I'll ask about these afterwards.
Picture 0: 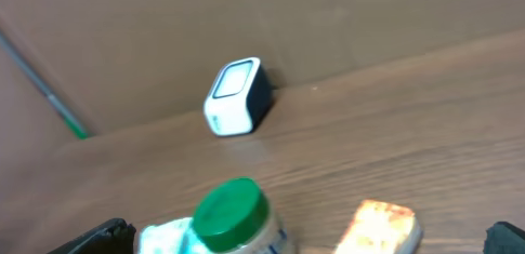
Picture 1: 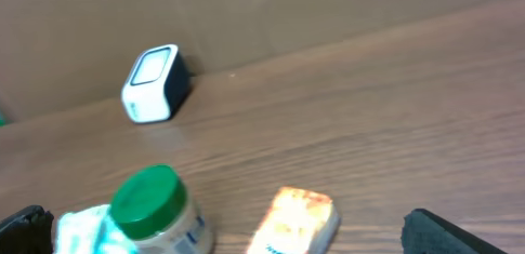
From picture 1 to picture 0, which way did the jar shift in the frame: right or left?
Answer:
right
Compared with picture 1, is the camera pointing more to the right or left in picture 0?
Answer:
left
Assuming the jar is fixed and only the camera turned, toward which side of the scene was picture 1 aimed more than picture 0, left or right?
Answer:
right
